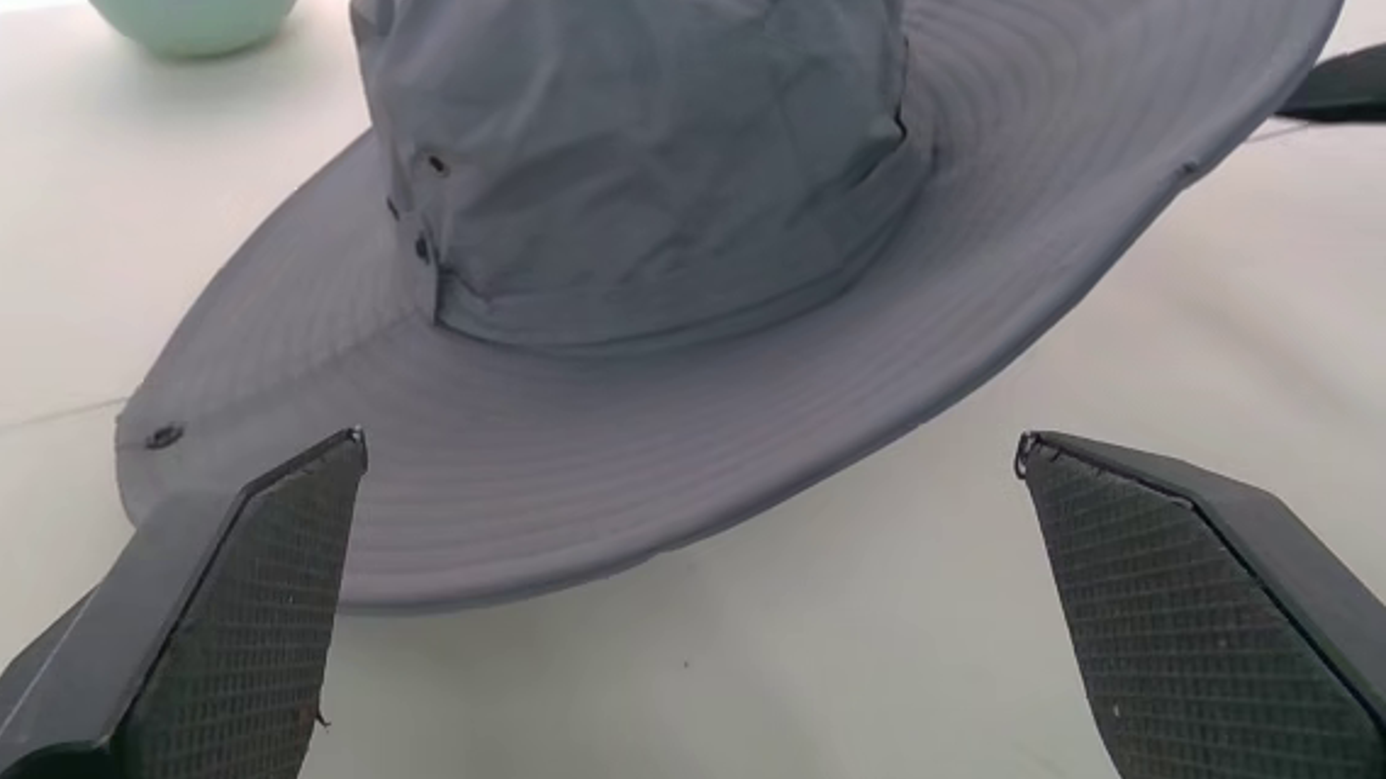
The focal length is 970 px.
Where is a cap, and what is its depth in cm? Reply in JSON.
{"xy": [632, 96], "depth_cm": 21.8}
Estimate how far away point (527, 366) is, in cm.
24.8
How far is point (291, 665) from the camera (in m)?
0.083
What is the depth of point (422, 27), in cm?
24.1
